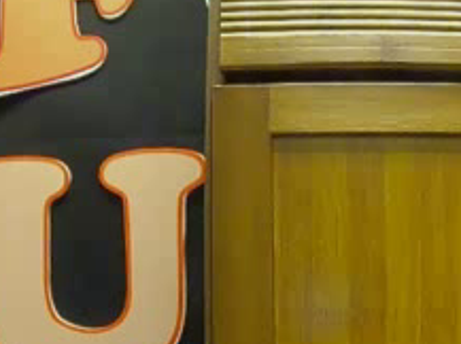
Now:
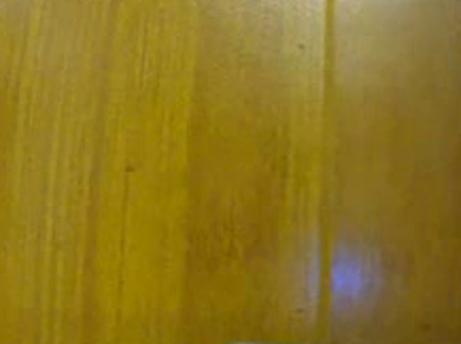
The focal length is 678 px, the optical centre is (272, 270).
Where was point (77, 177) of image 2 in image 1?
out of view
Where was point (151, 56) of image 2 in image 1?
out of view
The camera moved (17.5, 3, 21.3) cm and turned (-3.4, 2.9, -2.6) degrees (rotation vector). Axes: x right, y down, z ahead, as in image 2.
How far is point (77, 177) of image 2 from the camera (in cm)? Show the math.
Match in image 1: out of view, so can't triangulate
Depth by eye ≈ 15.0 cm
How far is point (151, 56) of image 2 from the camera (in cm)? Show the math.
Match in image 1: out of view, so can't triangulate
Depth by eye ≈ 15.0 cm
